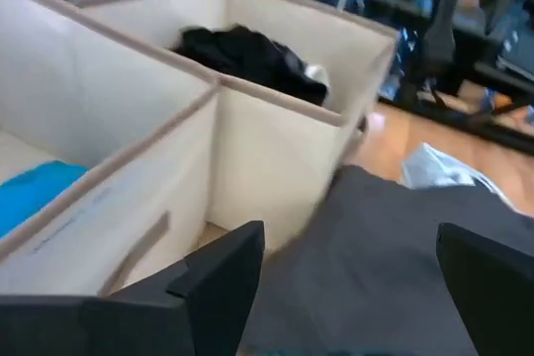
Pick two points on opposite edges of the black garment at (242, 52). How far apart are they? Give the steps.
True size ≈ 15.3 cm
Edge pixels: (182, 32), (303, 73)
Apparent size = √((303 − 182)² + (73 − 32)²) = 128 px
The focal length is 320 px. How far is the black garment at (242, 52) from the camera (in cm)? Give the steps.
Distance from the camera = focal length × true size ÷ apparent size = 320 × 15.3 ÷ 128 = 38.2 cm
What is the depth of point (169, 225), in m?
0.277
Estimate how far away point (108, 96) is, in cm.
28.8
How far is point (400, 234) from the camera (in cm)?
25.3
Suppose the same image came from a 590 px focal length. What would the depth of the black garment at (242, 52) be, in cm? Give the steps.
Distance from the camera = focal length × true size ÷ apparent size = 590 × 15.3 ÷ 128 = 70.5 cm
